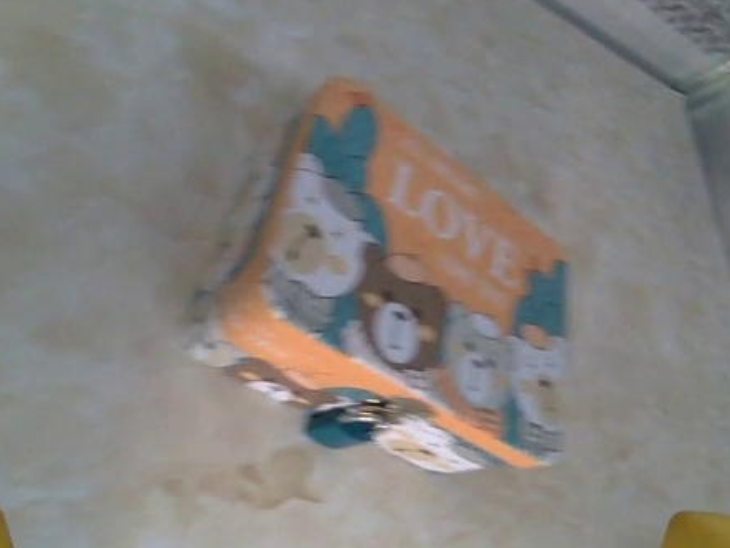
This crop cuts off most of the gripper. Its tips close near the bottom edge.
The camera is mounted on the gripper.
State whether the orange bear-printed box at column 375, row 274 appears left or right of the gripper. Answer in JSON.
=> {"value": "right"}
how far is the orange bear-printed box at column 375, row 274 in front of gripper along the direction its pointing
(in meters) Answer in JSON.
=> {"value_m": 0.179}
